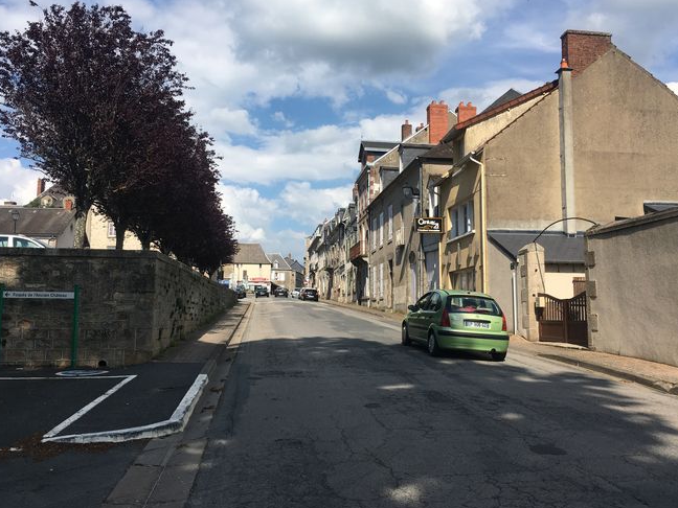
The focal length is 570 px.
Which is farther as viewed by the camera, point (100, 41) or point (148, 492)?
point (100, 41)

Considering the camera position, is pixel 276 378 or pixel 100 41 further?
pixel 100 41

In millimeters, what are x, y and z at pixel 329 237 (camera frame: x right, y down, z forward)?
(-1257, -2052, 71467)

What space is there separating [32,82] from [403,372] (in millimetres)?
10809

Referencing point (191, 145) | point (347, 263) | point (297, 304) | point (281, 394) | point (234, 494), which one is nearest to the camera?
point (234, 494)

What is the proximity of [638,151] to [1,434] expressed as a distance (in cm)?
2226

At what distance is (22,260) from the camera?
35.9 ft

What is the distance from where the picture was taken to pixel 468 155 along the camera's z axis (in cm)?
2197

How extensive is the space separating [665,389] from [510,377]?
8.29ft

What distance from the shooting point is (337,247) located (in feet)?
211

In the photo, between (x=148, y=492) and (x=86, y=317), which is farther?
(x=86, y=317)

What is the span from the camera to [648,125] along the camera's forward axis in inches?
848

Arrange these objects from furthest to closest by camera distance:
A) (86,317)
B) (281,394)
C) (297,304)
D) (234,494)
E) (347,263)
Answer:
1. (347,263)
2. (297,304)
3. (86,317)
4. (281,394)
5. (234,494)

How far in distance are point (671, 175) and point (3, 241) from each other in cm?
2346

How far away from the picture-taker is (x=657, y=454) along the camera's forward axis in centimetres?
563

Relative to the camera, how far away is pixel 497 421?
6798mm

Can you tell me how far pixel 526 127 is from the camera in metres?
21.3

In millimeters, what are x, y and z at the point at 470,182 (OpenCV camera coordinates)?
(5201, -2840, 22427)

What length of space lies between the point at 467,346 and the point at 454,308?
868mm

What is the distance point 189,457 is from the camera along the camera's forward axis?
216 inches

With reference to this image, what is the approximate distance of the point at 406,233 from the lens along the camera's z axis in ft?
107

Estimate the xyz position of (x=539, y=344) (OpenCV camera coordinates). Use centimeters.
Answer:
(598, 270, 1701)

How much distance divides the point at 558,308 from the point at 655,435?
37.8 ft
